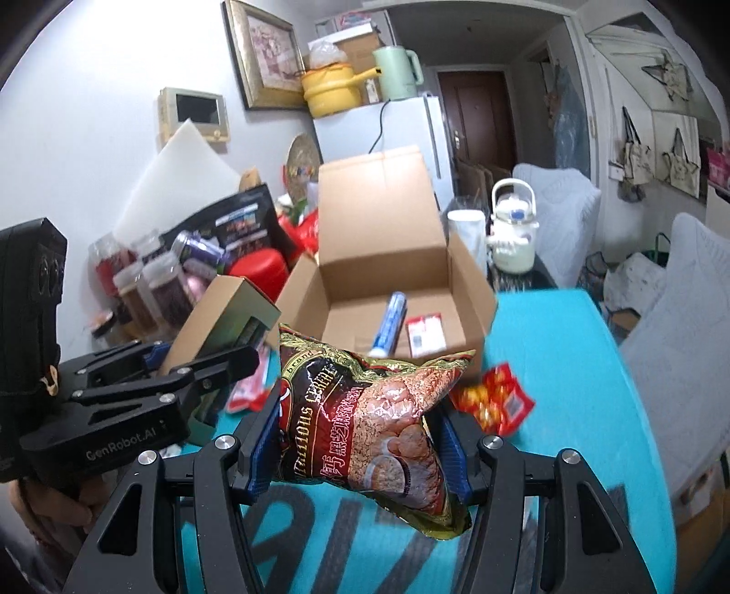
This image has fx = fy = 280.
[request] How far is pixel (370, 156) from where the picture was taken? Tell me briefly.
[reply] About 54.3 cm from the camera.
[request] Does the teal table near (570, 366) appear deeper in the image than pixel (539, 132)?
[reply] no
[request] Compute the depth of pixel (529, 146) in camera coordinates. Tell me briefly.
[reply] It's about 250.7 cm away.
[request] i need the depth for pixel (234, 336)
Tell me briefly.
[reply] Pixel (234, 336) sits about 15.0 cm away.
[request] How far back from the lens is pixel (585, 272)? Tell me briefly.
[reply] It's roughly 133.2 cm from the lens.
